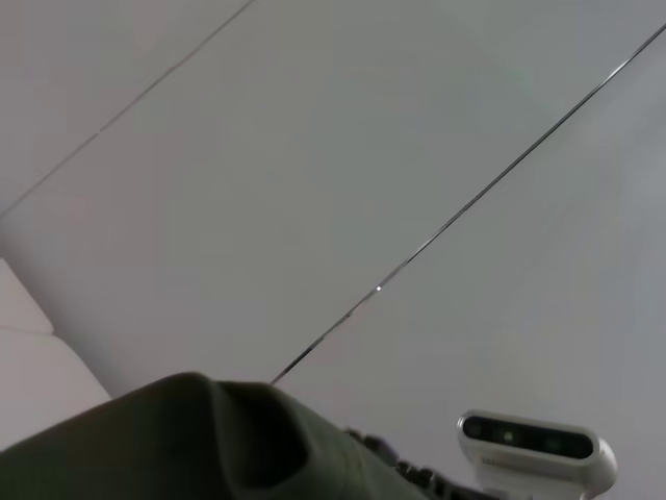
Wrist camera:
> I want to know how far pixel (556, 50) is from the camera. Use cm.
Estimated at 80.3cm.
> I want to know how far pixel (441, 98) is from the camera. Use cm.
Estimated at 80.6cm.
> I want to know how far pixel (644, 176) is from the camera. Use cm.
Estimated at 76.2cm.
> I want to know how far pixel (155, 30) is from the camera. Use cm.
Estimated at 85.6cm.
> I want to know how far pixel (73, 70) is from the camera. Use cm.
Estimated at 85.6cm.
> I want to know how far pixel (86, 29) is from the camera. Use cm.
Estimated at 86.4cm.
